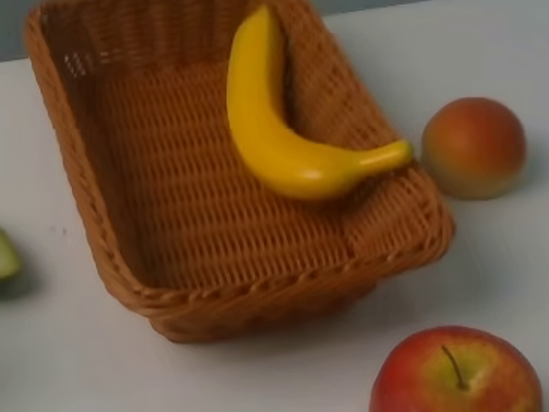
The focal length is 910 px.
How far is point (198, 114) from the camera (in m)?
0.626
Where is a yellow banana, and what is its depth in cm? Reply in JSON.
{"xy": [276, 119], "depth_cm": 56.7}
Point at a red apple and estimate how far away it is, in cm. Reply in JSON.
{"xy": [456, 406], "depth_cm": 42.6}
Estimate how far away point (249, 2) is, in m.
0.649
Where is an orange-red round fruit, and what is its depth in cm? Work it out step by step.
Pixel: (476, 147)
Edges: (474, 98), (474, 200)
Apparent size = 200 - 98 = 102 px
True size ≈ 6.6 cm
Distance = focal length × true size / apparent size = 910 × 6.6 / 102 = 58.9 cm
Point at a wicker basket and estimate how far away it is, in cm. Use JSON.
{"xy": [270, 304], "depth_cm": 46.4}
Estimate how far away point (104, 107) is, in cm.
62.7
